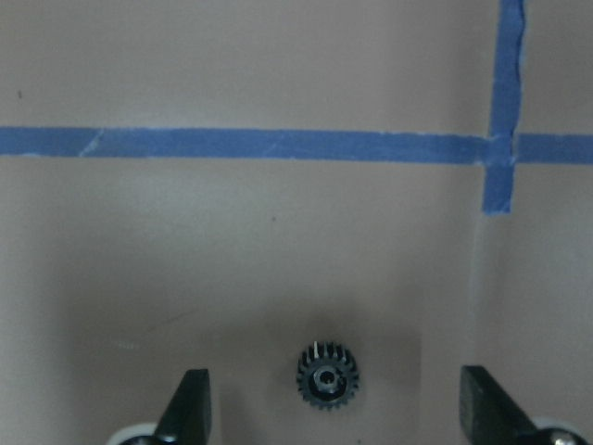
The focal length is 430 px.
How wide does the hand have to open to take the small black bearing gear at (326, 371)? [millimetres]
About 21 millimetres.
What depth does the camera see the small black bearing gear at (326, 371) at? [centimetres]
I'd estimate 15.1 centimetres.
